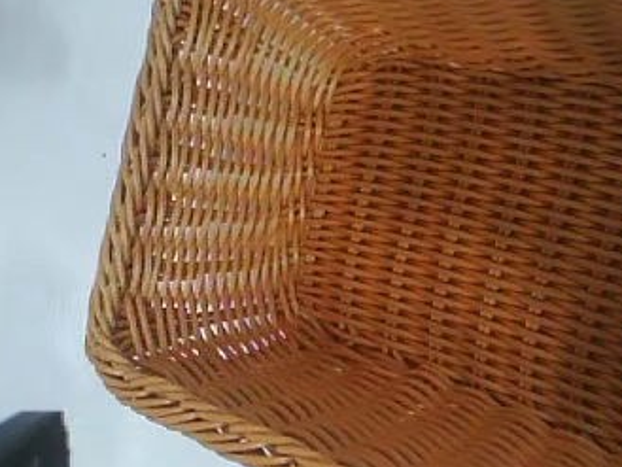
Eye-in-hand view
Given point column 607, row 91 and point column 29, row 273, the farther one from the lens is point column 29, row 273.
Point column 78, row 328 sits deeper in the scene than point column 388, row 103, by 148 mm.
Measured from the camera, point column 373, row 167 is 401 mm away.
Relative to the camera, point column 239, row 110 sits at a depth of 388 mm.
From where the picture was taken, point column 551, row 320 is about 336 mm away.
